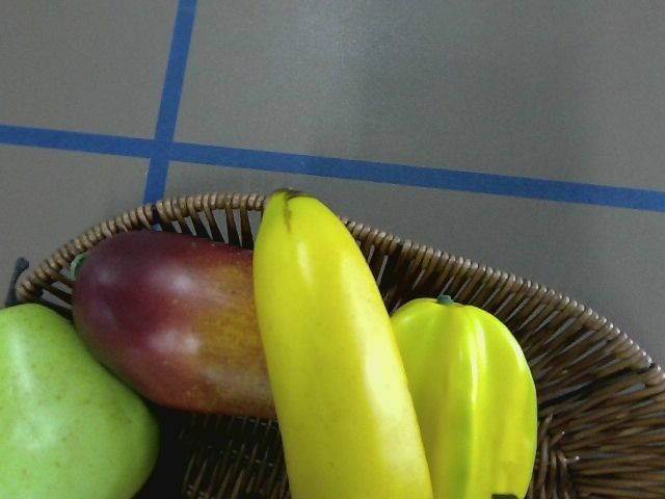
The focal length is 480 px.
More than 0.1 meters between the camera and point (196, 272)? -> Yes.
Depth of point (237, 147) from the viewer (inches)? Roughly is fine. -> 10 inches.
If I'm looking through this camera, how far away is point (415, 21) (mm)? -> 251 millimeters.
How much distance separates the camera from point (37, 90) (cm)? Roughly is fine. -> 25 centimeters.
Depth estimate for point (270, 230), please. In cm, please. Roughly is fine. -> 16 centimeters.
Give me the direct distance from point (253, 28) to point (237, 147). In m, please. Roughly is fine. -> 0.07 meters.
